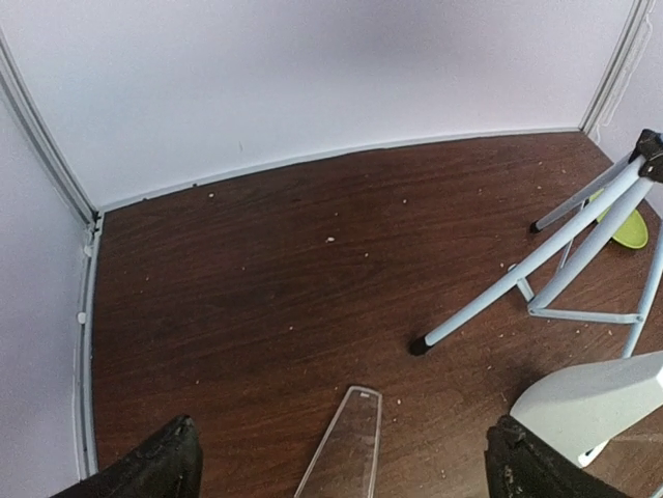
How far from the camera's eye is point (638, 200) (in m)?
0.225

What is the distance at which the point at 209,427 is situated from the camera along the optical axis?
0.338 m

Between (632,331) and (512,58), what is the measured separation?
54.1 cm

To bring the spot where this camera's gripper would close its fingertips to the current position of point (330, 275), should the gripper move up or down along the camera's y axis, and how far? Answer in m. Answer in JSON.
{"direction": "up", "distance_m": 0.033}

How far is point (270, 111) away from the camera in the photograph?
20.32 inches

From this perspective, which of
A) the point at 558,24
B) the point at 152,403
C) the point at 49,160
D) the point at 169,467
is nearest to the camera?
the point at 169,467

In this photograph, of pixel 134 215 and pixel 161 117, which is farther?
pixel 134 215

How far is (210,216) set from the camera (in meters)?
0.510

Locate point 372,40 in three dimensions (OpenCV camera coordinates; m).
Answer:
(0.049, -0.338, 0.468)

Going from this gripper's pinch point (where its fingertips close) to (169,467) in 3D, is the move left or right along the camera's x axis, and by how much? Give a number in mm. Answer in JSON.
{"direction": "left", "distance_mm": 47}

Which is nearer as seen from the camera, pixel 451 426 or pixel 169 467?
pixel 169 467

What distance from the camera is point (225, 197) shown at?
1.750 feet

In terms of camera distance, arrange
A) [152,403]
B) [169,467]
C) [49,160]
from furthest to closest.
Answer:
[49,160] → [152,403] → [169,467]

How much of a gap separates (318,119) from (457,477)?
1.814 ft

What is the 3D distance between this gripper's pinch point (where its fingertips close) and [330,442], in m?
0.280

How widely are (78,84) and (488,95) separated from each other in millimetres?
722

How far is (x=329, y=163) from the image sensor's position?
23.07 inches

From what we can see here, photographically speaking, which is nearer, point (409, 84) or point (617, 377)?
point (617, 377)

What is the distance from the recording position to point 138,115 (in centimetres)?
43.8

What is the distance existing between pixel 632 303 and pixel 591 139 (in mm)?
557

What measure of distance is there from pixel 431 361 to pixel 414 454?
11.2cm

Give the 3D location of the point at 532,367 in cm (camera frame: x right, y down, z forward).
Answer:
(24.5, 13.7, 38.5)

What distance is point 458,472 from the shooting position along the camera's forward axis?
1.037 ft

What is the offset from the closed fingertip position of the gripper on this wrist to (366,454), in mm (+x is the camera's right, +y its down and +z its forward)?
(26, 151, 234)

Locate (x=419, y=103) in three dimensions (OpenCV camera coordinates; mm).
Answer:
(144, -286, 586)

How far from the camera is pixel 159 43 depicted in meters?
0.368

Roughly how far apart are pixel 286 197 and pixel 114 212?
30.8 cm
